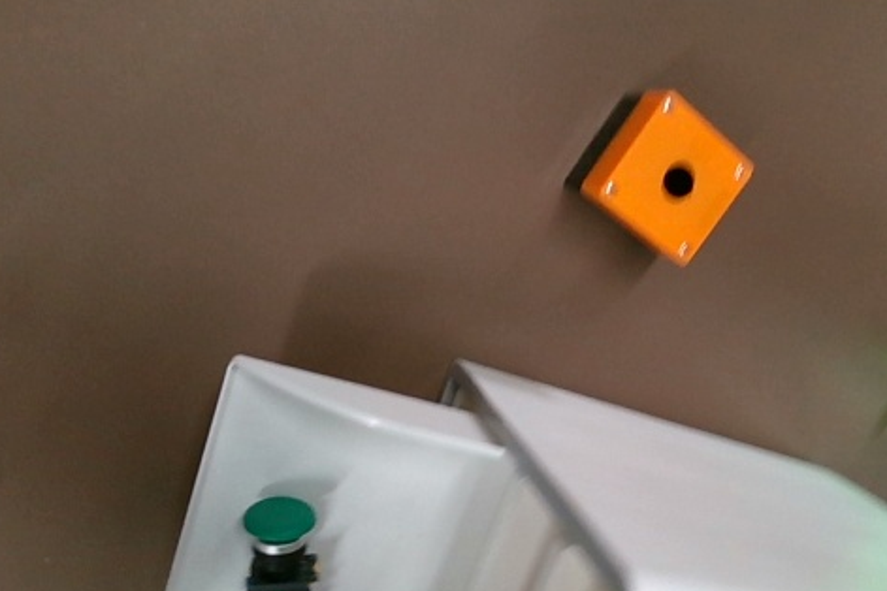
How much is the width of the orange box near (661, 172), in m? 0.10m
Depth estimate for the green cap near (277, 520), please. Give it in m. 0.42m, roughly.
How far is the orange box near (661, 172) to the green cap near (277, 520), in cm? Roughly 31cm.
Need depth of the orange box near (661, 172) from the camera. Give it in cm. Maybe 44cm.
